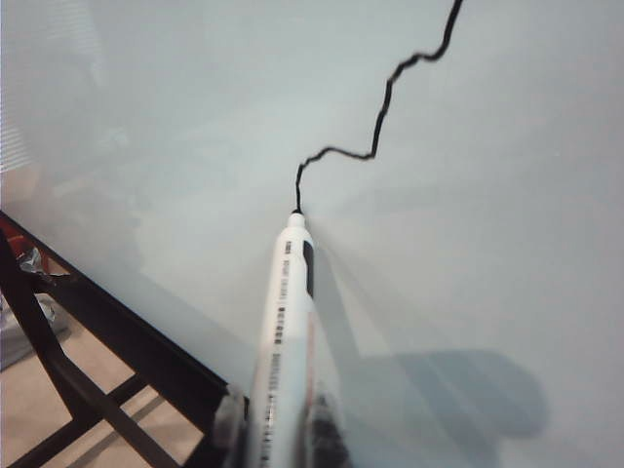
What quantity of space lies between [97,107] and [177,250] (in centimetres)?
10.3

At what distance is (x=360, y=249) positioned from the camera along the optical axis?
0.584 feet

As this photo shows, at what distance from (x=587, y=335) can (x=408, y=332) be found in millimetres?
67

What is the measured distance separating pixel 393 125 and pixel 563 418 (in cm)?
11.3

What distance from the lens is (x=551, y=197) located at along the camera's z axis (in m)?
0.12

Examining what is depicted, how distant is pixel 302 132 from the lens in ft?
0.56

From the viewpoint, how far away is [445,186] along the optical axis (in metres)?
0.14

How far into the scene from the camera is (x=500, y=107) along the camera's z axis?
11.7cm

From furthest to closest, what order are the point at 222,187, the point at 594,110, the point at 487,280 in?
the point at 222,187 → the point at 487,280 → the point at 594,110

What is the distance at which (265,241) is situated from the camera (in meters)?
0.22

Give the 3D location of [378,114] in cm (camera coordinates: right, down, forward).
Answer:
(2.0, -3.8, 14.3)

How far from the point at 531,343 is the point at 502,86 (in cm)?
8.2

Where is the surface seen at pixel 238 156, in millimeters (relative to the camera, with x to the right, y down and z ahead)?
(-37, -35, 205)

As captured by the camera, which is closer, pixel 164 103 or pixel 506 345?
pixel 506 345

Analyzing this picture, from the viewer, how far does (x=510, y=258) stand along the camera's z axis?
13.5cm

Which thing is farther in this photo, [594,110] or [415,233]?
[415,233]

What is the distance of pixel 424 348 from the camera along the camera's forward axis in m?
0.18
